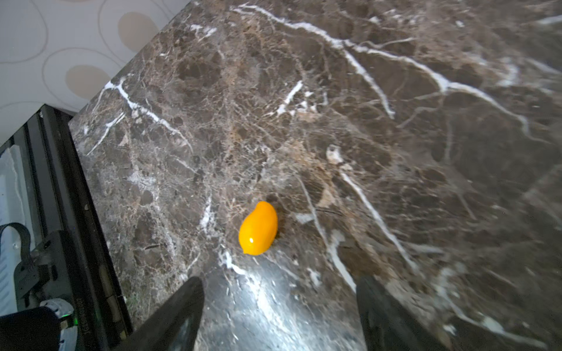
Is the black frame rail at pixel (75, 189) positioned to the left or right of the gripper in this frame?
left

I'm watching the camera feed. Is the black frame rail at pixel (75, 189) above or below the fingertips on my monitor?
above

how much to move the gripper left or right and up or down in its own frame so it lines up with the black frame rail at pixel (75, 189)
257 mm to the left and 42 mm down

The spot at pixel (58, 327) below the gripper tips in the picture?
yes

